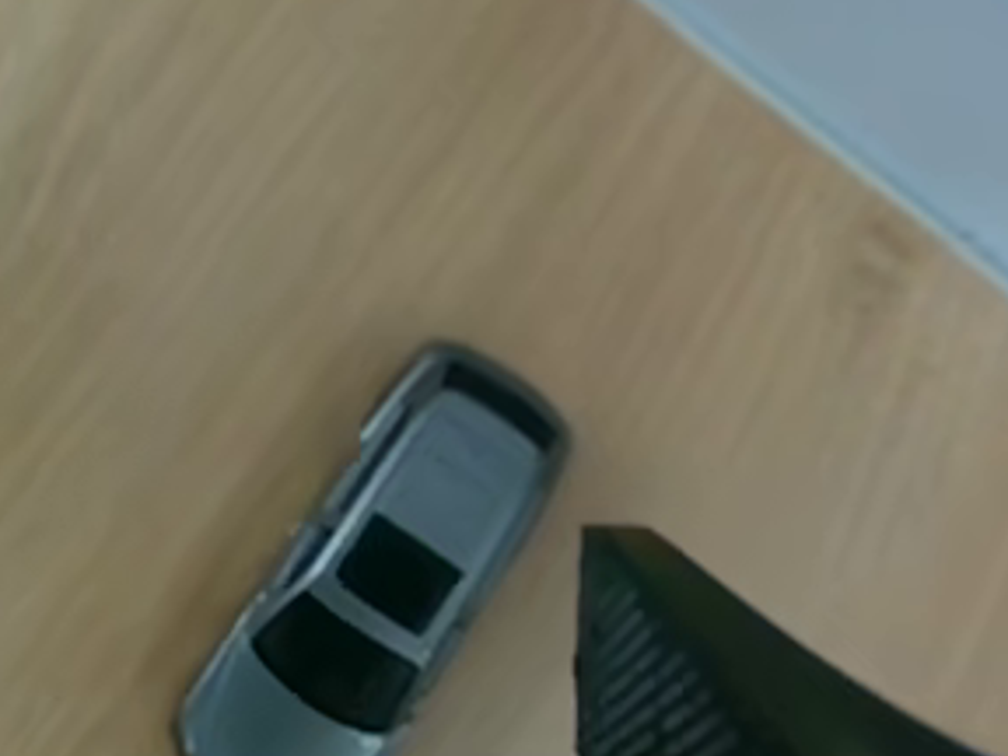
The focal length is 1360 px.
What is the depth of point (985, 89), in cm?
17.5
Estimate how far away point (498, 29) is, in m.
0.204
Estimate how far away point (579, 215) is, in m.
0.202
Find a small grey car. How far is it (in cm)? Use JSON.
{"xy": [379, 586], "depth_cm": 16.8}
